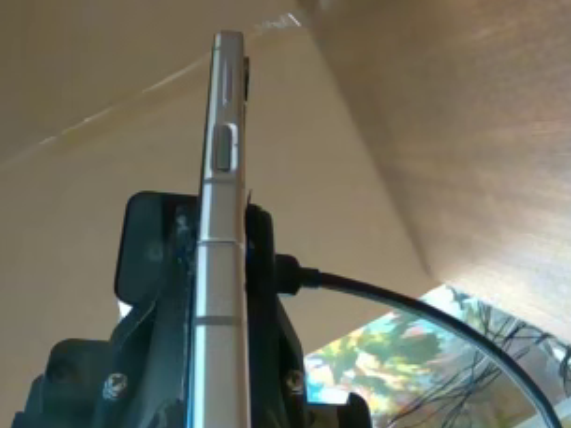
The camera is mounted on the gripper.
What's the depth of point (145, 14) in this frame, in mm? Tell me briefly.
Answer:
In this image, the depth of point (145, 14) is roughly 760 millimetres.
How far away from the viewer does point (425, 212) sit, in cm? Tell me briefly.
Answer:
The range from the camera to point (425, 212) is 71.8 centimetres.
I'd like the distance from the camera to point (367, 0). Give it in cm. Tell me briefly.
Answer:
From the lens, point (367, 0) is about 58.0 centimetres away.
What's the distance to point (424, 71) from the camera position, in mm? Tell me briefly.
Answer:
The z-distance from the camera to point (424, 71) is 548 millimetres.
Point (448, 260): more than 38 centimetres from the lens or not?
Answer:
yes
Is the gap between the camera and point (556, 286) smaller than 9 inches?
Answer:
no
